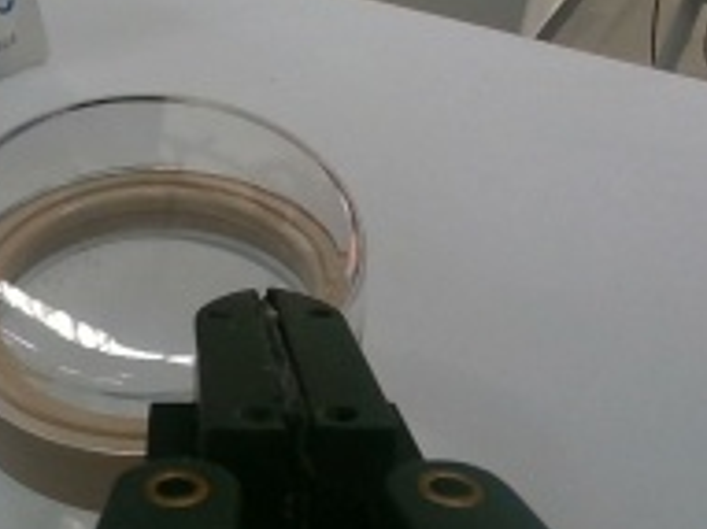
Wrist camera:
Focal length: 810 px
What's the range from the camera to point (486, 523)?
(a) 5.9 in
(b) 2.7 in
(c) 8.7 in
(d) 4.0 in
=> b
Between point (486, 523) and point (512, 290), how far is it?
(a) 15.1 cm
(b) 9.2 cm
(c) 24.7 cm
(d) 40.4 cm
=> c
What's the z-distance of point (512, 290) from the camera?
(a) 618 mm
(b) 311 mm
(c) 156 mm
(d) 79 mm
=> b
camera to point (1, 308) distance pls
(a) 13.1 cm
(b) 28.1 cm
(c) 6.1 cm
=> a
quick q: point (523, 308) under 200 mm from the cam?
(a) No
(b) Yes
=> a
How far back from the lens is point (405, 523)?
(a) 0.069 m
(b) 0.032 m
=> a
